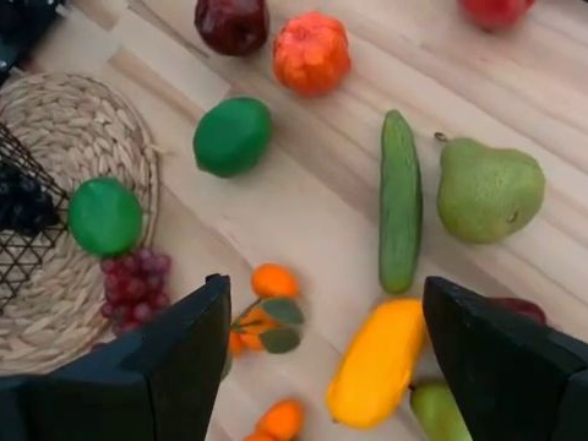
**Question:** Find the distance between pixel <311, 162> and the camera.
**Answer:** 16.0 in

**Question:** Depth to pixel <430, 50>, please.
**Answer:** 15.4 in

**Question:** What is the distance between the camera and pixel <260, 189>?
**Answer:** 16.4 in

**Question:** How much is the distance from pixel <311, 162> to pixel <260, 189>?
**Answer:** 2.4 in

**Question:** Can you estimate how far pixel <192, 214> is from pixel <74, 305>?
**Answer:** 6.7 in

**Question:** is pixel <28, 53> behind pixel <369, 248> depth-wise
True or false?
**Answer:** true

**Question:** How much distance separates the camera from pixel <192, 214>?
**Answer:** 17.1 in

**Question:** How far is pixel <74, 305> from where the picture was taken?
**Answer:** 17.4 in

